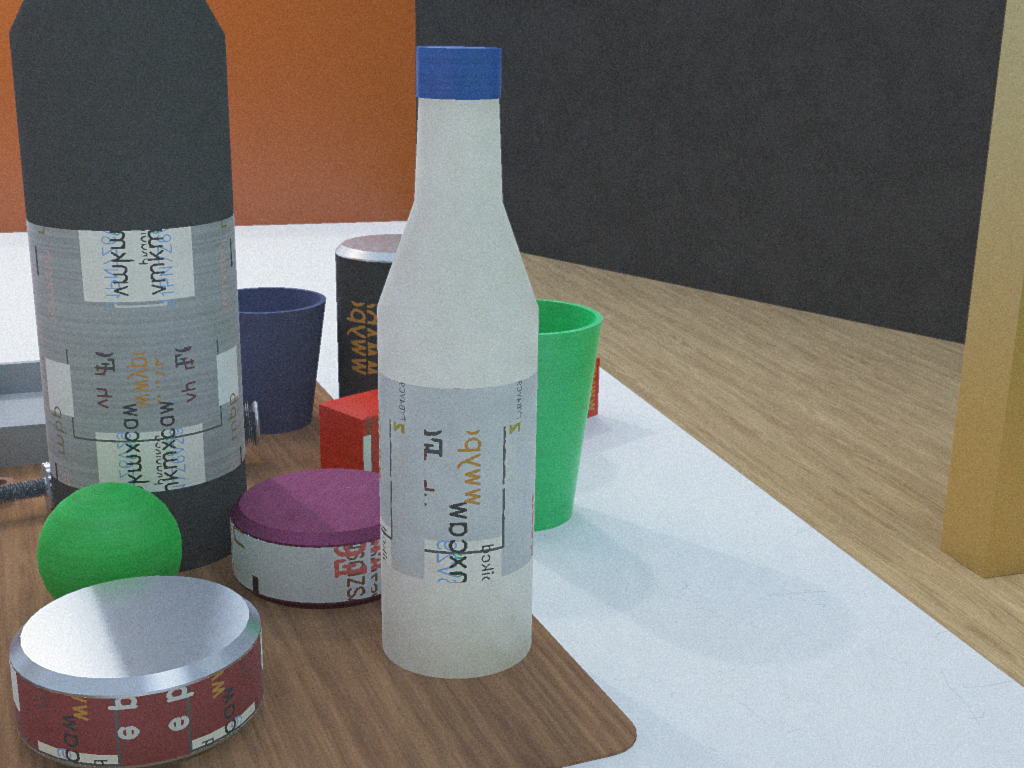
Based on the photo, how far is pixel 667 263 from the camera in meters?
4.79

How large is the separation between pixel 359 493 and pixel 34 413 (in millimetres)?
308

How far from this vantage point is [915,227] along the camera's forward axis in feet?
13.12

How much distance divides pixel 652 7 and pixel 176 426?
14.351 ft

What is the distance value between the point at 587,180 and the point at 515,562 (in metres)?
4.65

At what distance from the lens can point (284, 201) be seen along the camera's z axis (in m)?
1.49

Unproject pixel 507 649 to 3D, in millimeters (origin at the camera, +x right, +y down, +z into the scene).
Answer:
(-2, 102, 476)

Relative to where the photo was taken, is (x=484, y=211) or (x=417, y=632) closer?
(x=484, y=211)

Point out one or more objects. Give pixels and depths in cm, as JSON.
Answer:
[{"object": "ball", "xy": [107, 538], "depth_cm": 48.3}]

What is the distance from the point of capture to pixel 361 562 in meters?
0.52

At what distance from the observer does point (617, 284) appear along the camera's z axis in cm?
476.7

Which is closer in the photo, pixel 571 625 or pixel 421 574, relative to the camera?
pixel 421 574

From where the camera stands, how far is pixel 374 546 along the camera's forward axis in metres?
0.52

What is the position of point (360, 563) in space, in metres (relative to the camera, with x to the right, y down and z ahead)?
(-0.063, 0.075, 0.519)

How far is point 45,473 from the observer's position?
24.38 inches

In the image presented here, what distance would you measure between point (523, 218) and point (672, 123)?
92.2 cm

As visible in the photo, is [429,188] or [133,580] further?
[133,580]

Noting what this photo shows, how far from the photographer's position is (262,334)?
71.7cm
